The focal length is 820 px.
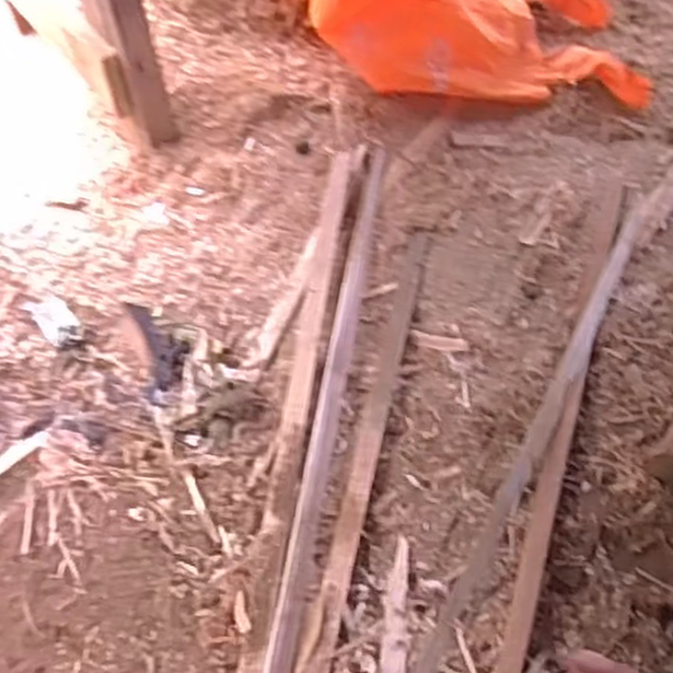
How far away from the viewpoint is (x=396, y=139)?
3.863ft

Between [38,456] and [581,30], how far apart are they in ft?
3.402

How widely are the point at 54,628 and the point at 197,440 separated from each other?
0.726ft

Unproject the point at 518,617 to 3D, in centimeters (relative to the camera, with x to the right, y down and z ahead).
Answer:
(17.0, 26.5, 74.3)

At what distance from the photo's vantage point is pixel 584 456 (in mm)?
839

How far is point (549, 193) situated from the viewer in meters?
1.102

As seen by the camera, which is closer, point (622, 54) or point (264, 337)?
point (264, 337)

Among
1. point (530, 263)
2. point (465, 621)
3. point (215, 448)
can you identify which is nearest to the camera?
point (465, 621)

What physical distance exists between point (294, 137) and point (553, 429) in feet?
1.878

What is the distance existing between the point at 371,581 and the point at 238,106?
0.714 meters

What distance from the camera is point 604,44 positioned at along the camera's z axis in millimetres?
1314

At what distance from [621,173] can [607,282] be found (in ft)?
0.760

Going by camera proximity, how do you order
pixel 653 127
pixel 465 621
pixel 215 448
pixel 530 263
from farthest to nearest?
pixel 653 127 → pixel 530 263 → pixel 215 448 → pixel 465 621

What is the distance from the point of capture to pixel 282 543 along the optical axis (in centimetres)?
79.9

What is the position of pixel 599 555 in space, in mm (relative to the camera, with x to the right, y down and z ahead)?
(262, 219, 782)

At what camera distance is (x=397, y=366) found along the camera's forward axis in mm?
946

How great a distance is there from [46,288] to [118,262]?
0.089 meters

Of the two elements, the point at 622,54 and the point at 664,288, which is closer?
the point at 664,288

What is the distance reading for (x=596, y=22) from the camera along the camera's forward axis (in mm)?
1340

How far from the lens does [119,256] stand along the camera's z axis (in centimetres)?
109.6

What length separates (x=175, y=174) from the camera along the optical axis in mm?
1167

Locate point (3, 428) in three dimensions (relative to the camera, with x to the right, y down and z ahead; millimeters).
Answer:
(-348, 100, 939)

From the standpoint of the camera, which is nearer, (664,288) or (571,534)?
(571,534)
